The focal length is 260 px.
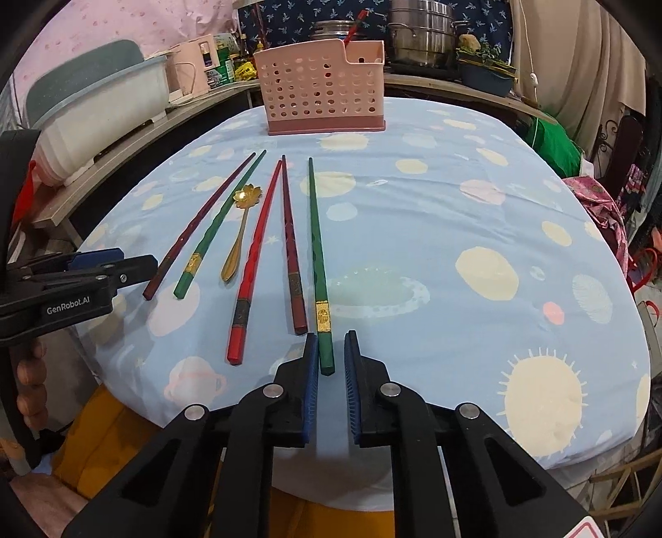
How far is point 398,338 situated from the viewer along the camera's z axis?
129mm

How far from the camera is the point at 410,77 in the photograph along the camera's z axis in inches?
26.64

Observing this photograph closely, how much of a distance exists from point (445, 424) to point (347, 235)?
14.2 centimetres

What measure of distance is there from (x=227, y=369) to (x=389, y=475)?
97mm

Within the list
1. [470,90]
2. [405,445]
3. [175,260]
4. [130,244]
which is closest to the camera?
[405,445]

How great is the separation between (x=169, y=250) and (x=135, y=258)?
55 mm

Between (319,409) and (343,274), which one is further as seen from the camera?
(343,274)

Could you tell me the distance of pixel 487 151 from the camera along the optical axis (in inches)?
10.77

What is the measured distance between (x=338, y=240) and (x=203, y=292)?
10.1 cm

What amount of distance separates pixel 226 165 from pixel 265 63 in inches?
6.71

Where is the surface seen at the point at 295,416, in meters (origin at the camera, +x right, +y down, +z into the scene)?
(-0.011, 0.041, 0.068)

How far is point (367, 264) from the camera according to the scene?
16.3 centimetres

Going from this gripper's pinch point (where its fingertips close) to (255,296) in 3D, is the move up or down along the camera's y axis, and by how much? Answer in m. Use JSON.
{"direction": "up", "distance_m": 0.025}

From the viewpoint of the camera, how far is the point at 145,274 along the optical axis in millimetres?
148

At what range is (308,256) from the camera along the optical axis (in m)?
0.173

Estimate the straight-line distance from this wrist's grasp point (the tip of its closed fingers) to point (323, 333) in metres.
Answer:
0.010

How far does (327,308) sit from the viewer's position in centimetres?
14.1

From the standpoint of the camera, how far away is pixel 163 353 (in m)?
0.131

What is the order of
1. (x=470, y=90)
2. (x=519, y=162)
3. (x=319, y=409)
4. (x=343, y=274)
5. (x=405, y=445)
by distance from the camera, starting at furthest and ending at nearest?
(x=470, y=90) → (x=519, y=162) → (x=343, y=274) → (x=319, y=409) → (x=405, y=445)

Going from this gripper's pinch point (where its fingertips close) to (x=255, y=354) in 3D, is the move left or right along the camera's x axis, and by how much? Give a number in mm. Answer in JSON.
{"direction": "left", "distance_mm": 42}

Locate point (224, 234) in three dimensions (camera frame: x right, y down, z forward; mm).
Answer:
(-90, -36, 199)

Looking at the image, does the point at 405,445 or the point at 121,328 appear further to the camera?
the point at 121,328

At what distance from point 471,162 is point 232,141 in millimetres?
362

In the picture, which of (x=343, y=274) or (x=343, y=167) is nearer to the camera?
(x=343, y=274)

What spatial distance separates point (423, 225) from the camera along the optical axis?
18.2 centimetres

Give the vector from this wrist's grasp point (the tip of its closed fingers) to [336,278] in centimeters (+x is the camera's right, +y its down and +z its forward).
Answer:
(0.1, -3.6, 2.9)

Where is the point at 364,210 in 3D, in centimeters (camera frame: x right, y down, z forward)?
(2.6, -5.4, 20.0)
